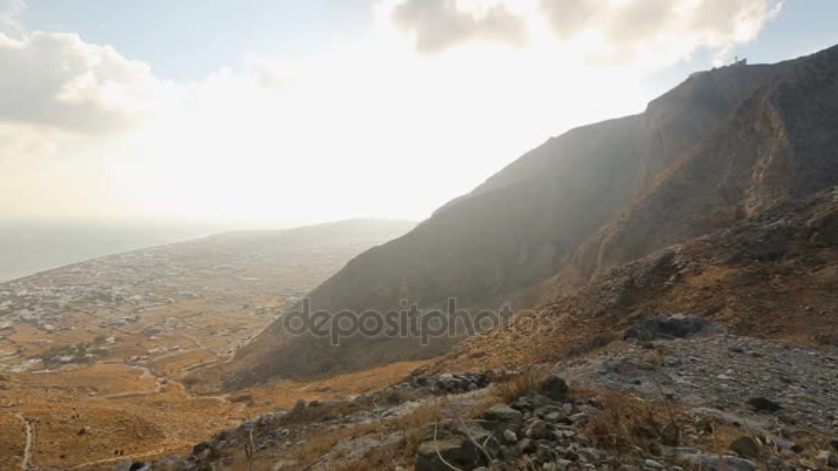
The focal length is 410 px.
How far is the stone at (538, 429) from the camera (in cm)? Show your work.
Edges: (525, 430), (552, 430)
Real size ≈ 37.2 cm
Size in pixels = 552 - 525 = 27 px
Distance from the camera = focal length · real size / size in pixels = 410 · 37.2 / 27 = 564.9 cm
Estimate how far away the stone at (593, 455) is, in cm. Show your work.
Edges: (577, 453), (606, 455)
Real size ≈ 34.0 cm
Size in pixels = √((606 - 577)² + (455 - 453)²) = 29 px
Distance from the camera = focal length · real size / size in pixels = 410 · 34.0 / 29 = 480.7 cm
